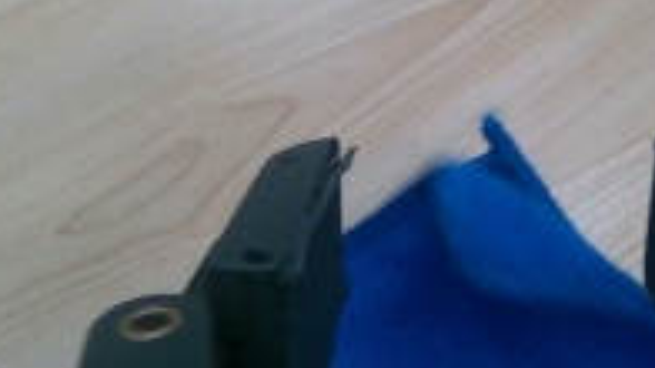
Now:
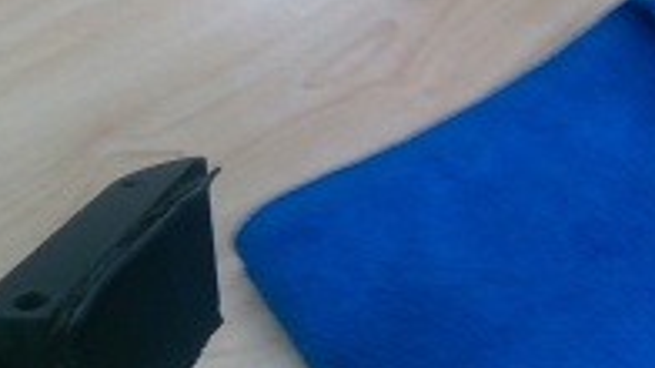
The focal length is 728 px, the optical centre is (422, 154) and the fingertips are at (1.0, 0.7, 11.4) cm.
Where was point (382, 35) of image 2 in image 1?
[181, 160]
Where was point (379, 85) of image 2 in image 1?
[160, 235]
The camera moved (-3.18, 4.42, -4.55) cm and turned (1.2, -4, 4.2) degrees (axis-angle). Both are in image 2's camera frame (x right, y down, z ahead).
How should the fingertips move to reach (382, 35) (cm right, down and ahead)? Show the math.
In image 1: (181, 160)
Lens distortion: small
With the camera's turn undone = (181, 160) rotated by (-1.2, 4, -4.2) degrees = (238, 190)
Shift in y = 190 - 35 = 155 px
Pixels from centre = 190 - 154 = 36 px
Depth = (focal length * move down - pixels from centre * move ahead) / shift = (728 * 4.42 - 36 * (-4.55)) / 155 = (3217.76 - (-163.8)) / 155 = 3381.56 / 155 = 21.8 cm
Right of the camera = (x - centre x) * depth / focal length = (382 - 422) * 21.8 / 728 = -1.2 cm
Down from the camera = (y - centre y) * depth / focal length = (35 - 154) * 21.8 / 728 = -3.6 cm
Offset = (right, down, depth) - fingertips = (-1.2, -3.6, 21.8) - (1.0, 0.7, 11.4) = (-2.2, -4.3, 10.4) cm
If I closed now, would that point be between the fingertips? no
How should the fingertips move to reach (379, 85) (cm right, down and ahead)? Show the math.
In image 1: (160, 235)
Lens distortion: small
With the camera's turn undone = (160, 235) rotated by (-1.2, 4, -4.2) degrees = (222, 265)
Shift in y = 265 - 85 = 180 px
Pixels from centre = 265 - 154 = 111 px
Depth = (focal length * move down - pixels from centre * move ahead) / shift = (728 * 4.42 - 111 * (-4.55)) / 180 = (3217.76 - (-505.05)) / 180 = 3722.81 / 180 = 20.7 cm
Right of the camera = (x - centre x) * depth / focal length = (379 - 422) * 20.7 / 728 = -1.2 cm
Down from the camera = (y - centre y) * depth / focal length = (85 - 154) * 20.7 / 728 = -2.0 cm
Offset = (right, down, depth) - fingertips = (-1.2, -2.0, 20.7) - (1.0, 0.7, 11.4) = (-2.2, -2.7, 9.3) cm
If I closed now, would that point be between the fingertips? no
